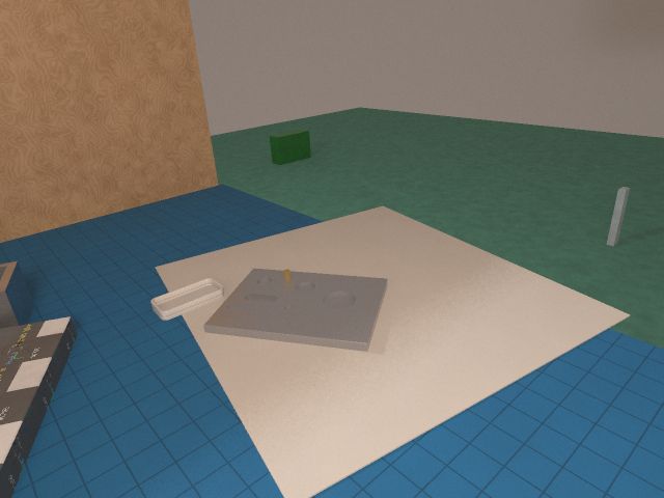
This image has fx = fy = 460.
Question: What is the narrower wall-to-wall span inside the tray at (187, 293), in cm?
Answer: ~3 cm

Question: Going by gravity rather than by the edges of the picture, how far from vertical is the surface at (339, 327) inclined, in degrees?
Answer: ~90 deg

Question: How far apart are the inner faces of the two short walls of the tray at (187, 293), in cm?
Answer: ~7 cm

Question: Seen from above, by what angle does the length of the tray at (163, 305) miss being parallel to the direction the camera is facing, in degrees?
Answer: ~51 deg

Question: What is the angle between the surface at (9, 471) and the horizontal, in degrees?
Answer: ~90 deg

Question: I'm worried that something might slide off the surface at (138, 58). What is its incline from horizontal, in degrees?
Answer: ~90 deg

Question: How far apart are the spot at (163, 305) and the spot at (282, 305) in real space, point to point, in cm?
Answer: ~13 cm

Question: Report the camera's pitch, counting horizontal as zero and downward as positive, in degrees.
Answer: ~25 deg

